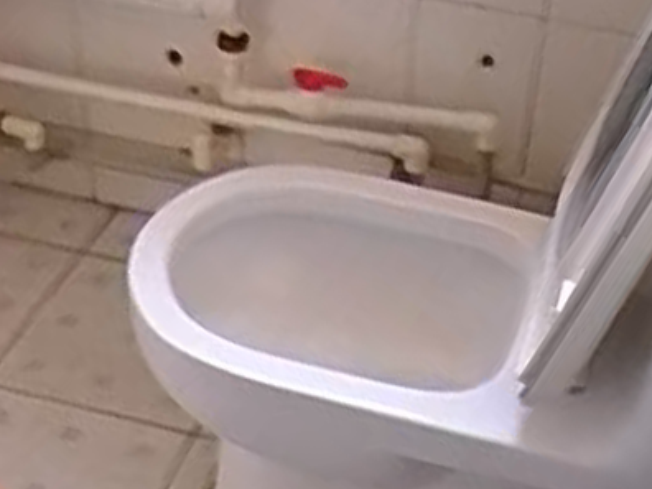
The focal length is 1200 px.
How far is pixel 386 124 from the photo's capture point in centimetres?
182.0

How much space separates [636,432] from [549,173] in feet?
2.345

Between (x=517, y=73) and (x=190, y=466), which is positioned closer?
(x=190, y=466)

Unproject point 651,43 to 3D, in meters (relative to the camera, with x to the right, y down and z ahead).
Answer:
(0.316, -0.196, 1.140)

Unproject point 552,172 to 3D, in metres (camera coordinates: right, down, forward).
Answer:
(0.332, -0.107, 1.737)

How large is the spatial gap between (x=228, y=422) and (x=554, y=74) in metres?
0.855

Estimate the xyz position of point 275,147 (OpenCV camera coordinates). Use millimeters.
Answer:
(-77, -152, 1904)

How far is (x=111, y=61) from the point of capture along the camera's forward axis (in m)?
1.892

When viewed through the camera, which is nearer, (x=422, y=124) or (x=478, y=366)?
(x=478, y=366)

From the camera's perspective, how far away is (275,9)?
1.825 metres

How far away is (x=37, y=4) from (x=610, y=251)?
110.3cm

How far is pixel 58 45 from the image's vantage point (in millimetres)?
1893

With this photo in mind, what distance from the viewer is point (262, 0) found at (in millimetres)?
1826

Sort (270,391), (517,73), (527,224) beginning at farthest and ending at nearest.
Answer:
(517,73) → (527,224) → (270,391)

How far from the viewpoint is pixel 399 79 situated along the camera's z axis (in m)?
1.819

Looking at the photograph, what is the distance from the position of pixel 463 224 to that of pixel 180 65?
60.6 cm

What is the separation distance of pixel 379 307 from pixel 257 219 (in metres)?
0.187

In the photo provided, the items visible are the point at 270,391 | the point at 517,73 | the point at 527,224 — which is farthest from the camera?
the point at 517,73

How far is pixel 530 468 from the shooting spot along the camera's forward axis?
1.135 metres

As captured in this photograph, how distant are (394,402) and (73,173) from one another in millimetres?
969

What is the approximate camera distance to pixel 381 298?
4.904ft

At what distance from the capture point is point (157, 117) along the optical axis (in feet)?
6.300

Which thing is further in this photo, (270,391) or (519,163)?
(519,163)
